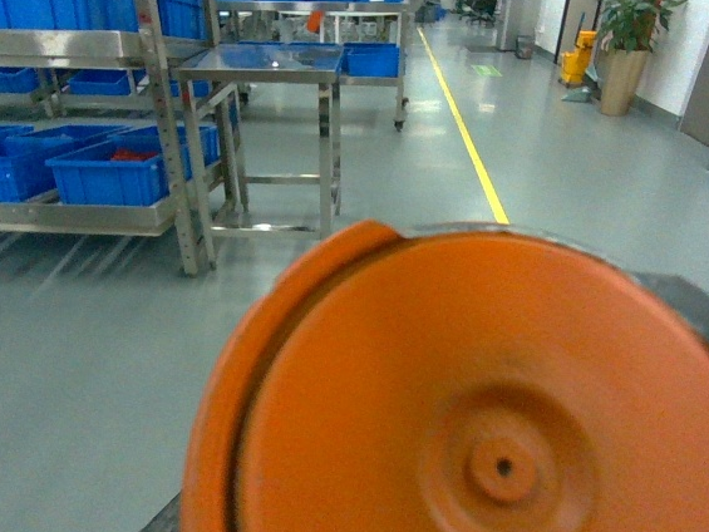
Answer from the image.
The camera sees point (369, 276) at a depth of 77 millimeters.
The 3D distance between point (116, 146) and point (116, 190) comes to 482 millimeters.
Point (116, 190) is at a depth of 1715 millimeters.
The estimated depth of point (515, 301) from the camera is 74 millimeters.
Along the camera's viewing axis, point (116, 146) is 2092 millimeters out.
The distance between the lens and point (561, 483) is 67 millimeters.
